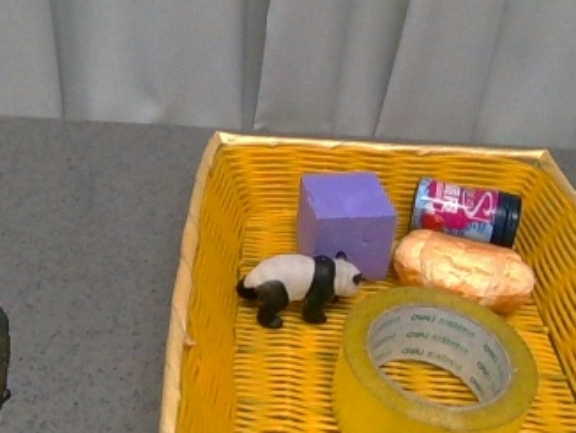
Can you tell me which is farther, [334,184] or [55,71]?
[55,71]

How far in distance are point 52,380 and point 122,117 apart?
13.82 inches

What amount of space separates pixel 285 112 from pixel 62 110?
9.06 inches

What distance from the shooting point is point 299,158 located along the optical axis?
23.30 inches

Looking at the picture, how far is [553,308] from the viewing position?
20.42 inches

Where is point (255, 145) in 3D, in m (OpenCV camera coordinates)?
(-0.028, -0.059, 0.587)

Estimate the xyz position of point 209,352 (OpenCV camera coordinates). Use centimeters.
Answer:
(-4.7, 8.0, 41.8)

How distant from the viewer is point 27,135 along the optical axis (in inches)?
26.80

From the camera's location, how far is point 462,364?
1.514 ft

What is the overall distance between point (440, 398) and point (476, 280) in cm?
8.2

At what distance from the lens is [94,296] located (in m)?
0.503

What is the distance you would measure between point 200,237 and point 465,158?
25.0 cm

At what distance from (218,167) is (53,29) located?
0.815 feet

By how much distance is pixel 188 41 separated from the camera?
0.666 m

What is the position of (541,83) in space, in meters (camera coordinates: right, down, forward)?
(0.253, -0.133, 0.724)

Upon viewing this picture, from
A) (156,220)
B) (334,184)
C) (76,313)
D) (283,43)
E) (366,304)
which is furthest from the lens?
(283,43)

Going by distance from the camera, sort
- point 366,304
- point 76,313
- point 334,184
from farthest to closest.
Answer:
point 334,184, point 76,313, point 366,304

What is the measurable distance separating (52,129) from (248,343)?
0.351 meters

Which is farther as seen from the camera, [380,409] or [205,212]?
[205,212]

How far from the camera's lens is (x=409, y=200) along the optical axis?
1.994 ft

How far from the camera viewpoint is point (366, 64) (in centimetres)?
70.0

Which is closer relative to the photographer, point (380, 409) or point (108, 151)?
point (380, 409)

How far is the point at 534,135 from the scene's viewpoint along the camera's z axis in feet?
2.482
